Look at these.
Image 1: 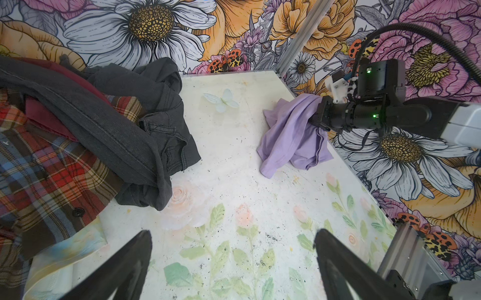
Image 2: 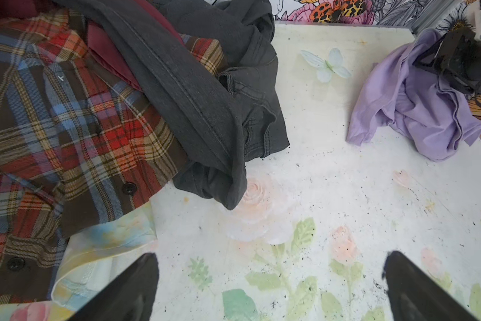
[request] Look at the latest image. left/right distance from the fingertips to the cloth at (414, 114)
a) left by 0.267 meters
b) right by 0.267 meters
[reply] b
